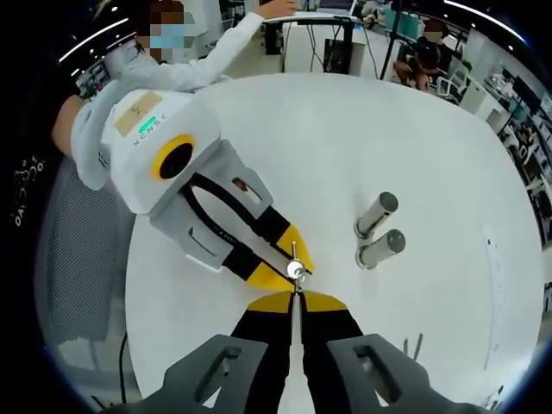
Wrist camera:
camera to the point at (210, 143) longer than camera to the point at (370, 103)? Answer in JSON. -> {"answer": false}
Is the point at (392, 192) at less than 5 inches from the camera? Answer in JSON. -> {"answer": false}
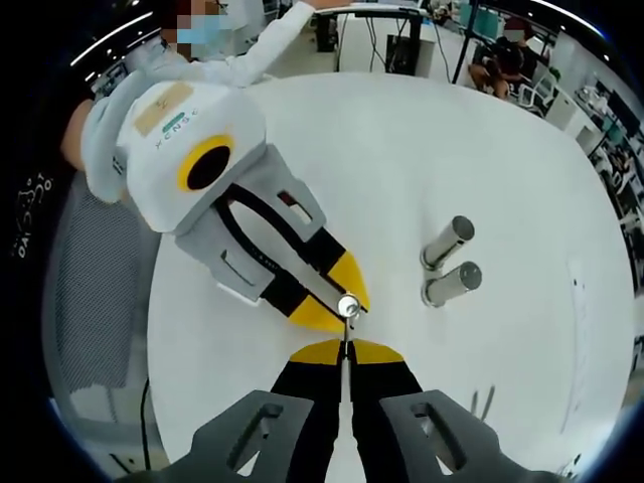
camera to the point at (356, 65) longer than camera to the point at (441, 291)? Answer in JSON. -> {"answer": true}
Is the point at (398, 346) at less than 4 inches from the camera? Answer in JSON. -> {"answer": false}
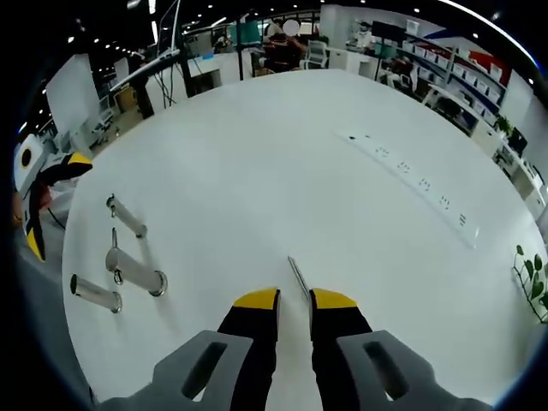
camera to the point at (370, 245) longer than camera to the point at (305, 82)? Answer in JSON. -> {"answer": false}
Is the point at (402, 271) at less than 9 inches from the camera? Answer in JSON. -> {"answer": true}
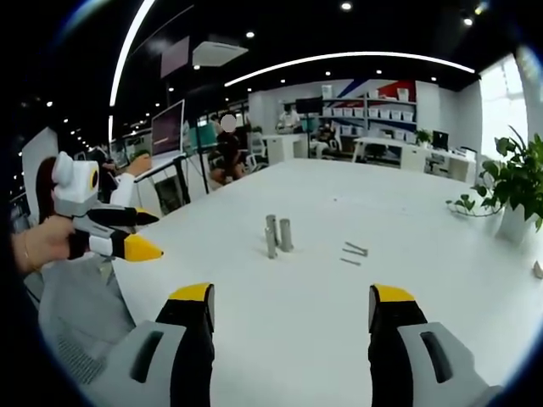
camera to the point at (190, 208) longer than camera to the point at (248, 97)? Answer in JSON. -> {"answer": false}
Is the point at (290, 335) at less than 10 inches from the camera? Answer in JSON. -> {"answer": true}
